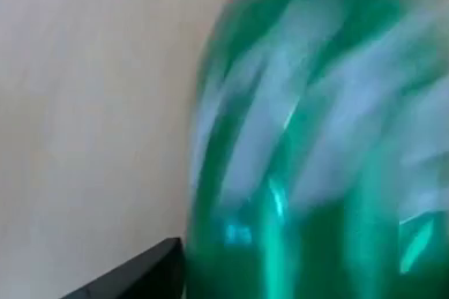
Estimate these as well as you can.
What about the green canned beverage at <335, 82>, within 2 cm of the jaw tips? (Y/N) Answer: N
